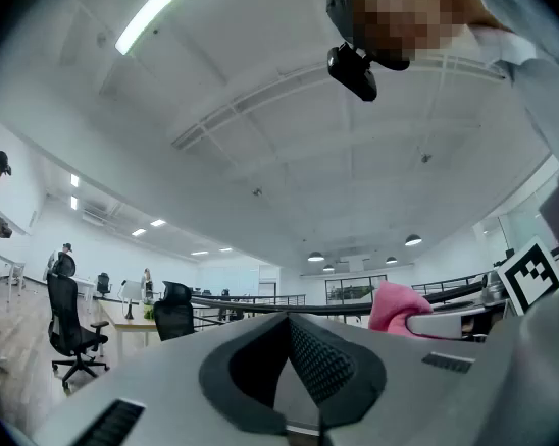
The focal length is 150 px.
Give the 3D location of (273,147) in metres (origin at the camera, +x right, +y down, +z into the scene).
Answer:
(-0.119, -1.458, 2.827)

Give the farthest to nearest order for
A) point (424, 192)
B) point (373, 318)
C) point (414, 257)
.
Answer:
point (414, 257), point (424, 192), point (373, 318)

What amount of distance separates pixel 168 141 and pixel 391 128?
3.869 meters

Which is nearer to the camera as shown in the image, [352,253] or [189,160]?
[189,160]

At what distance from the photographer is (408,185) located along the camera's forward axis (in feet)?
10.835

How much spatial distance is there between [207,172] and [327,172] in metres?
2.609

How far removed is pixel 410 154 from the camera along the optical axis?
8.222 feet

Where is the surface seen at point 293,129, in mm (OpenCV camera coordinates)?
(217, -1617, 2464)

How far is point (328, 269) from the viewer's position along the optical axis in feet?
20.823

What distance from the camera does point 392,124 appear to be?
2068 mm

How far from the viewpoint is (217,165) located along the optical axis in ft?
10.479

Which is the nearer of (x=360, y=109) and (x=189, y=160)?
(x=360, y=109)

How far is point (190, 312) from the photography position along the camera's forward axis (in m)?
1.109

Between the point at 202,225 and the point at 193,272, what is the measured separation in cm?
504.2

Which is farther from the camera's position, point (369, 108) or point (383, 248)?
point (383, 248)

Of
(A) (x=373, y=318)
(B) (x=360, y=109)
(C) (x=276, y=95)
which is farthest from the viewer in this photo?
(B) (x=360, y=109)

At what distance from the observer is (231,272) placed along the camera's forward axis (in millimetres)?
6225

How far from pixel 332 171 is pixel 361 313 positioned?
121.53 inches

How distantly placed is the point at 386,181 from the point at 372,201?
82.6cm

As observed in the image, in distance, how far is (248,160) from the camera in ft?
10.136

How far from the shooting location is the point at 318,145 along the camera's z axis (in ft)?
8.577

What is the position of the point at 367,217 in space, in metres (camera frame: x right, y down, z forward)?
(2.994, -0.231, 4.780)

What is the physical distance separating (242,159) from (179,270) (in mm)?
6130
